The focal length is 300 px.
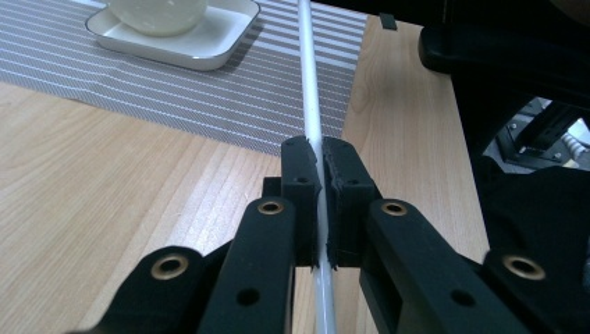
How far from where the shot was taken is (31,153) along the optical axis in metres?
0.21

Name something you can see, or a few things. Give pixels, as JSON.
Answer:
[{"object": "white stick", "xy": [311, 105]}]

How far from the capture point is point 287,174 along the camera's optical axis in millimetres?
87

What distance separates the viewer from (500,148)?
1.21 metres

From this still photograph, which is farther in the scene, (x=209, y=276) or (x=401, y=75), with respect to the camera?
(x=401, y=75)

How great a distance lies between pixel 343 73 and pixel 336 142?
0.753 ft

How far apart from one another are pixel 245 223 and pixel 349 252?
0.111 ft

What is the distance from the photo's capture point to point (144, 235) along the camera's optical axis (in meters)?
0.18

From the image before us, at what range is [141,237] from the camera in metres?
0.18

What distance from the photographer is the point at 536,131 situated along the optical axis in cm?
116.0

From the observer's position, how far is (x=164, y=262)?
0.06 metres

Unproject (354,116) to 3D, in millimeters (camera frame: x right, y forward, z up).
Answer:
(56, 279, 46)

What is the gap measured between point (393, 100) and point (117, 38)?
0.936ft

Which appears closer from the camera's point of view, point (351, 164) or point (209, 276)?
point (209, 276)

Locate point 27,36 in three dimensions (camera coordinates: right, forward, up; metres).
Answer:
(-0.262, 0.295, 0.128)

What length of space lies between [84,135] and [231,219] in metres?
0.14

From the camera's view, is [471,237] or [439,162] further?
[439,162]

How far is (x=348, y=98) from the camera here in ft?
0.97
